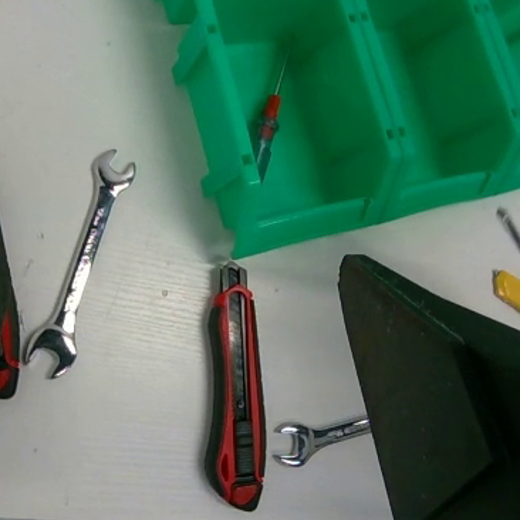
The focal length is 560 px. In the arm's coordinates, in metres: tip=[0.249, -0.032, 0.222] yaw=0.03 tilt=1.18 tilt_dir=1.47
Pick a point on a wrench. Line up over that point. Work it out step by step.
Wrench: at (56, 338)
Spot straight below the gripper: (76, 320)
Offset right in the image: about -0.012 m
Offset up in the image: about -0.012 m
Image right, in the arm's axes = (cos(yaw), sin(yaw)) = (cos(0.03), sin(0.03)) = (1.000, 0.030)
Image up, in the arm's axes = (-sin(yaw), cos(yaw)) = (-0.030, 1.000)
Move = offset right * image right + offset up * image up = -0.012 * (1.000, 0.030) + (-0.012) * (-0.030, 1.000) = (-0.012, -0.012) m
Target = tip + move = (0.249, -0.032) + (-0.012, -0.012) = (0.237, -0.044) m
Distance to move = sqrt((-0.012)^2 + (-0.012)^2) = 0.017 m
Lined up before the move (within 0.02 m)? 0.017 < 0.02, so yes
